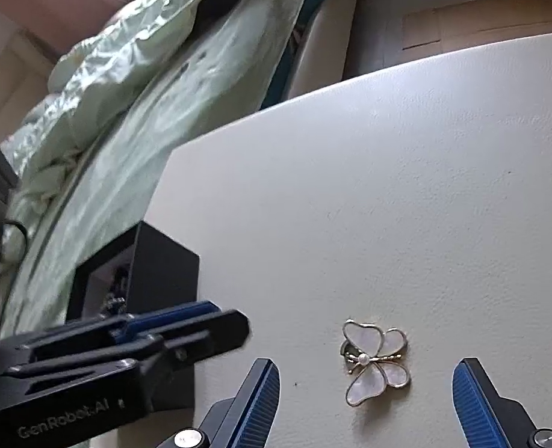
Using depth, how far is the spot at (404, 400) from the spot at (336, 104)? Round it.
Approx. 22 cm
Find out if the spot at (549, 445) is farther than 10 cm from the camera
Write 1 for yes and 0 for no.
0
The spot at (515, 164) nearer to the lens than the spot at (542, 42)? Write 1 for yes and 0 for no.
1
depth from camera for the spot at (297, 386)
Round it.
Approx. 18 cm
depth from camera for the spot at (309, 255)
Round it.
Approx. 22 cm
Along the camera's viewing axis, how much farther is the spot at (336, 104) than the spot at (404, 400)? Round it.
Approx. 13 cm
